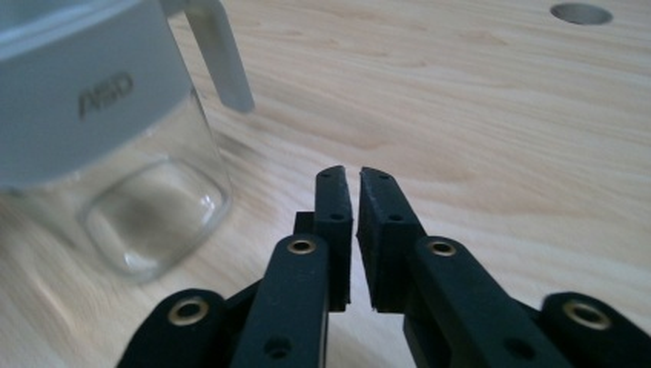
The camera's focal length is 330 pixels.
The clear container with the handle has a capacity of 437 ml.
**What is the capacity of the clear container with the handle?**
The clear container with the handle has a capacity of 437 ml.

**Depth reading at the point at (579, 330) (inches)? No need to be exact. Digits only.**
2

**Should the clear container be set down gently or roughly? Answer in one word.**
Gently

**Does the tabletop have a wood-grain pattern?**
Yes, the tabletop has a light wood-grain pattern.

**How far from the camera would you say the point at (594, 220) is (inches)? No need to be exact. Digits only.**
6

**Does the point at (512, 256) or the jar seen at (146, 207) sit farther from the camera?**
jar seen at (146, 207)

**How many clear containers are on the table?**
Just one

